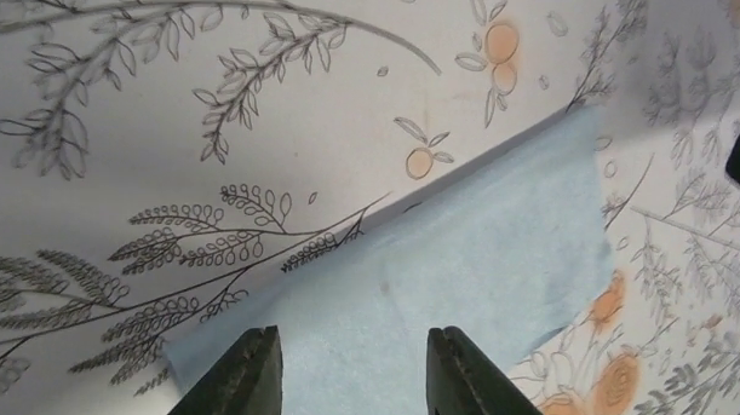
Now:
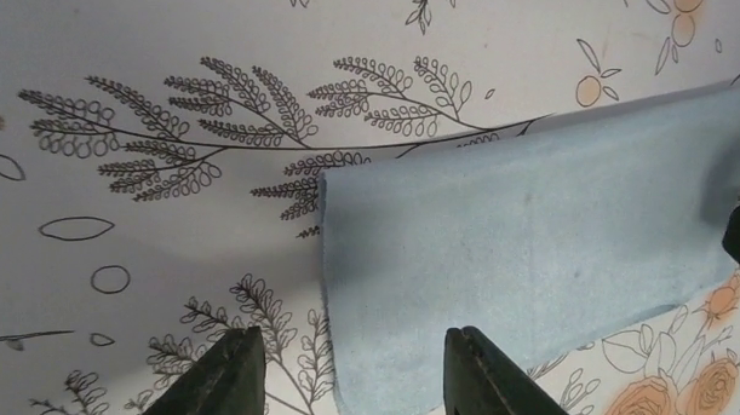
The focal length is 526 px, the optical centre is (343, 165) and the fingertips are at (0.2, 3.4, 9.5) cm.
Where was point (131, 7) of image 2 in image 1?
out of view
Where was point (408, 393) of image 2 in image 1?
out of view
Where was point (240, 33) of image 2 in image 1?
[13, 223]
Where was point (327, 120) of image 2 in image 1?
[138, 276]
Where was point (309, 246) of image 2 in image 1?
[153, 398]
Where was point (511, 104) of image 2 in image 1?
[339, 200]
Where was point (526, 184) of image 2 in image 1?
[378, 277]
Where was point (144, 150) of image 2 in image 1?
out of view
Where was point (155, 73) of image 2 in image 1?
out of view
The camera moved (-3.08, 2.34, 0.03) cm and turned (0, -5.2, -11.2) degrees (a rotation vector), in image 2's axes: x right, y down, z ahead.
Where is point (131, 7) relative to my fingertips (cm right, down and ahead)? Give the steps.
In image 1: out of view, so can't triangulate
Estimated depth ≈ 8.6 cm
Right of the camera = (x − centre x) × depth / focal length = (131 − 343) × 8.6 / 526 = -3.5 cm
Down from the camera = (y − centre y) × depth / focal length = (7 − 165) × 8.6 / 526 = -2.6 cm
Offset = (right, down, depth) − fingertips = (-3.5, -2.6, 8.6) − (0.2, 3.4, 9.5) = (-3.7, -6.0, -0.9) cm
Between the fingers? no
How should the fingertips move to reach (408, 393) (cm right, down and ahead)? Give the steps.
In image 1: out of view, so can't triangulate
Estimated depth ≈ 13.0 cm
Right of the camera = (x − centre x) × depth / focal length = (408 − 343) × 13.0 / 526 = 1.6 cm
Down from the camera = (y − centre y) × depth / focal length = (393 − 165) × 13.0 / 526 = 5.6 cm
Offset = (right, down, depth) − fingertips = (1.6, 5.6, 13.0) − (0.2, 3.4, 9.5) = (1.4, 2.2, 3.5) cm
Between the fingers? no
